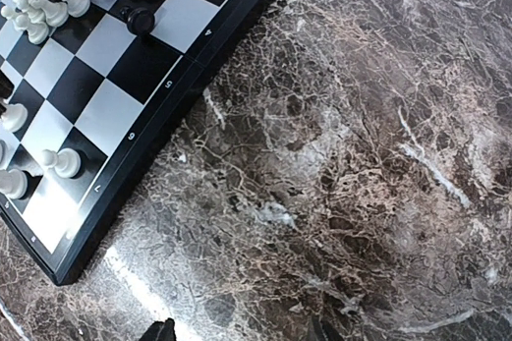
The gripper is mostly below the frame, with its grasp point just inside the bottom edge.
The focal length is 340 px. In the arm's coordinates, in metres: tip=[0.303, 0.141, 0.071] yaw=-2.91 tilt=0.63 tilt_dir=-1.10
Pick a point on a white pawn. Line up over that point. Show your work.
White pawn: pixel (79, 3)
Where the gripper would land: (263, 295)
Gap right in the image ≈ -0.107 m
Gap up in the image ≈ 0.163 m
Image right, in the arm's axes = (cos(yaw), sin(yaw)) = (cos(-2.91), sin(-2.91)) = (-0.973, -0.230)
Image up, in the arm's axes = (-sin(yaw), cos(yaw)) = (0.230, -0.973)
Move = gap right × image right + gap up × image up = -0.107 × (-0.973, -0.230) + 0.163 × (0.230, -0.973) = (0.142, -0.134) m
New position = tip + move = (0.303, 0.141) + (0.142, -0.134) = (0.445, 0.007) m
Distance to move = √(0.142² + (-0.134)²) = 0.195 m
Lined up already (within 0.02 m)? 0.195 ≥ 0.02, so no
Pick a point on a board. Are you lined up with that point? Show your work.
Board: pixel (105, 92)
Where the gripper would land: (263, 295)
Gap right in the image ≈ -0.082 m
Gap up in the image ≈ 0.102 m
Image right, in the arm's axes = (cos(yaw), sin(yaw)) = (cos(-2.91), sin(-2.91)) = (-0.973, -0.230)
Image up, in the arm's axes = (-sin(yaw), cos(yaw)) = (0.230, -0.973)
Move = gap right × image right + gap up × image up = -0.082 × (-0.973, -0.230) + 0.102 × (0.230, -0.973) = (0.103, -0.080) m
New position = tip + move = (0.303, 0.141) + (0.103, -0.080) = (0.406, 0.061) m
Distance to move = √(0.103² + (-0.080)²) = 0.130 m
Lined up (within 0.02 m)? 0.130 ≥ 0.02, so no
